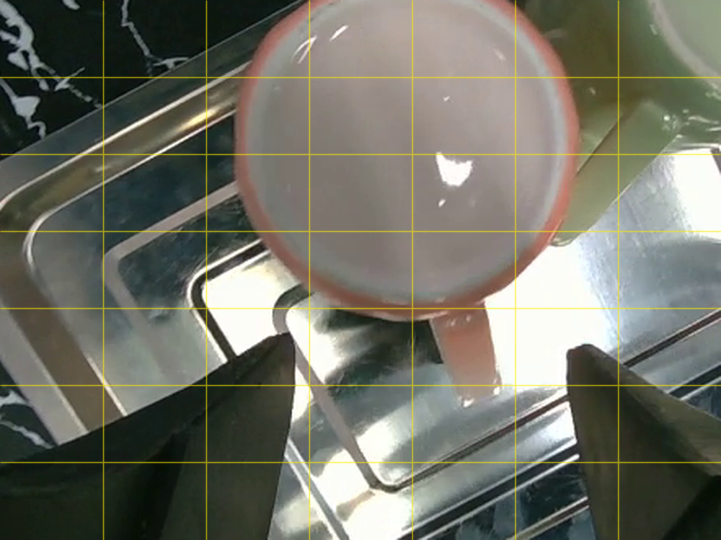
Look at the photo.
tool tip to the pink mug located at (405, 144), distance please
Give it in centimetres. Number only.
4.9

